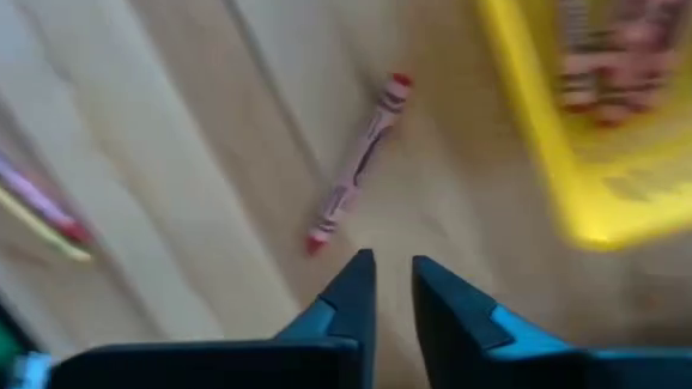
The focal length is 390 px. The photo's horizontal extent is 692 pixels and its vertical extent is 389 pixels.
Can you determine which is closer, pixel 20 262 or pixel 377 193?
pixel 377 193

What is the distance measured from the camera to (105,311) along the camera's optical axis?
9.27 inches

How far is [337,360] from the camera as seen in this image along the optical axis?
3.8cm

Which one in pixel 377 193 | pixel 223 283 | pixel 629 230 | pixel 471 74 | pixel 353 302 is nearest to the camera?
pixel 353 302

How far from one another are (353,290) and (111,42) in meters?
0.165

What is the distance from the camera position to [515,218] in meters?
0.164

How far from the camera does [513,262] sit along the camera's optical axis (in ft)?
0.562

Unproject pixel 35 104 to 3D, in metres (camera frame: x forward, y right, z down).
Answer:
(0.193, -0.149, -0.043)

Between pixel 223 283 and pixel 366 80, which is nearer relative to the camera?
pixel 366 80

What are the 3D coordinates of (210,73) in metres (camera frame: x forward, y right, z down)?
(0.170, -0.058, -0.052)

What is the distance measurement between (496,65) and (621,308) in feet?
0.407

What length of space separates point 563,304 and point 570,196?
9.8 cm

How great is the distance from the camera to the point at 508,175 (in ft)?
0.519

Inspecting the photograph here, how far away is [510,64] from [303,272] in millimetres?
140

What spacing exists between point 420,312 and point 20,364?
297 millimetres

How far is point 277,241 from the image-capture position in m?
0.193

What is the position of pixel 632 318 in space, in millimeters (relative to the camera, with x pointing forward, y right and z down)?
(168, 132, 57)

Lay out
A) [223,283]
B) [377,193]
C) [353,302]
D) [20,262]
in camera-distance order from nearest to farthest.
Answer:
[353,302], [377,193], [223,283], [20,262]

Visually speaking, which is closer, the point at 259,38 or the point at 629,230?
the point at 629,230

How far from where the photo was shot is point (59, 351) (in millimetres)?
258

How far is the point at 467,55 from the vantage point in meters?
0.146

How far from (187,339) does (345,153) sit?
151 millimetres

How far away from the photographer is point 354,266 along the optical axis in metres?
0.094
